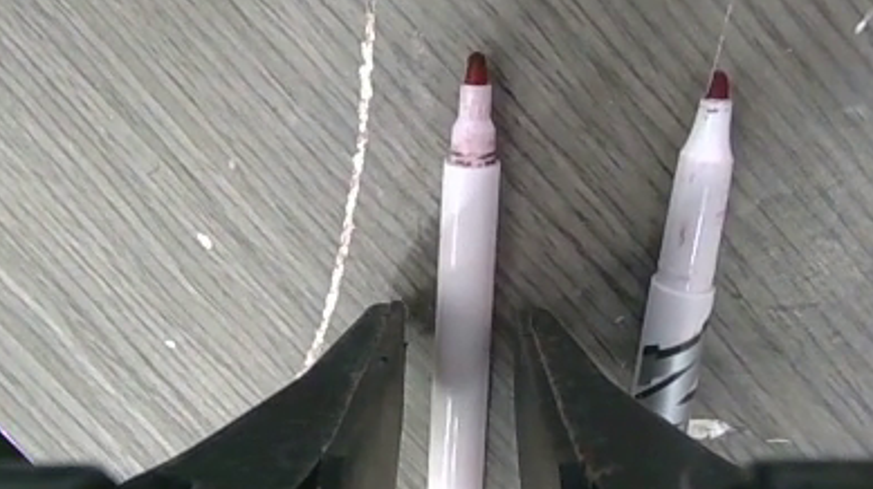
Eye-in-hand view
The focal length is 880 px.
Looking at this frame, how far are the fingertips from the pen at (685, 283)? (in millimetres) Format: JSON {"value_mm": 39}
